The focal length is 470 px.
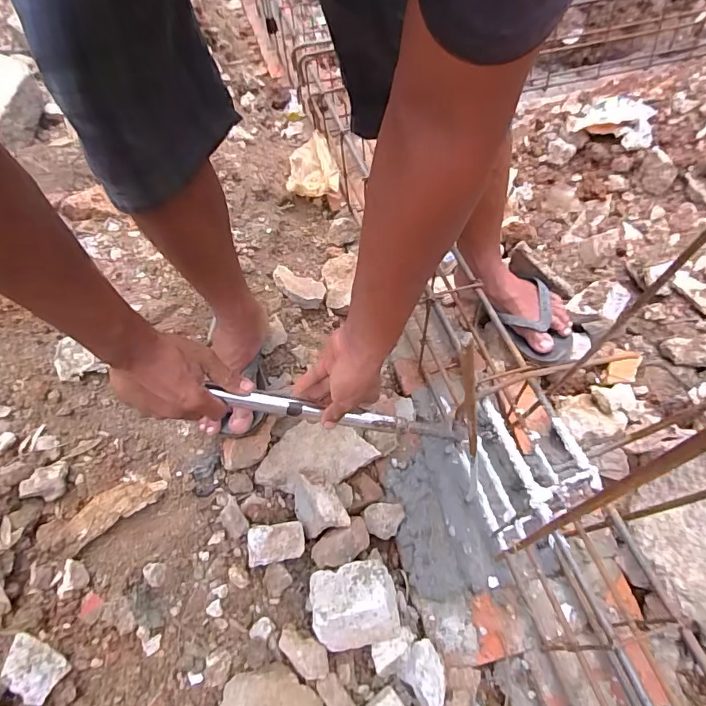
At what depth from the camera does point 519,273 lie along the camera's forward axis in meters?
0.84

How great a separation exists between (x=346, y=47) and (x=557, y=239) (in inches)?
21.75

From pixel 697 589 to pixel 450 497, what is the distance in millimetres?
320

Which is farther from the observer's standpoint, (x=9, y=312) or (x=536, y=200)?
(x=536, y=200)

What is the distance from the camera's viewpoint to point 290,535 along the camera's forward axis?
61.5 cm

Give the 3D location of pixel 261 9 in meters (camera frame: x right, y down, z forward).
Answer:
(-0.311, -1.157, 1.640)

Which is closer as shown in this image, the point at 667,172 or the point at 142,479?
the point at 142,479

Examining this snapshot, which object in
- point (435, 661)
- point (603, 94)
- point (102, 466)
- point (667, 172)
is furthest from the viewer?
point (603, 94)

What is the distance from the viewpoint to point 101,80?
1.262ft

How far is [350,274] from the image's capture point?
3.072ft

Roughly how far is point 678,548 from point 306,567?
47.8cm

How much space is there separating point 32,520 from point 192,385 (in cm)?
28.7

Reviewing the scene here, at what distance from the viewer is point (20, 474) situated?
0.56 metres

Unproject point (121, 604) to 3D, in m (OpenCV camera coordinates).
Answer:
(-0.280, 0.304, 0.550)

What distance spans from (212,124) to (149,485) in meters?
0.46

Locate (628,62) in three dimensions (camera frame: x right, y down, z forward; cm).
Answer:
(77.9, -82.0, 138.2)

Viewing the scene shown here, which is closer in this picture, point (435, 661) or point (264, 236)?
point (435, 661)

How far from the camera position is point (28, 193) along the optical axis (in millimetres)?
354

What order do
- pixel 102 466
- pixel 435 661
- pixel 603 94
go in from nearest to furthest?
1. pixel 435 661
2. pixel 102 466
3. pixel 603 94

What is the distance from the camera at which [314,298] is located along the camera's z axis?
2.920 ft

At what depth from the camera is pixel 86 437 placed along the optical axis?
63.0 cm

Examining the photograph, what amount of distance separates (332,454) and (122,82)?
1.654 ft

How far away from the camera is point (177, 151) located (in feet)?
1.53
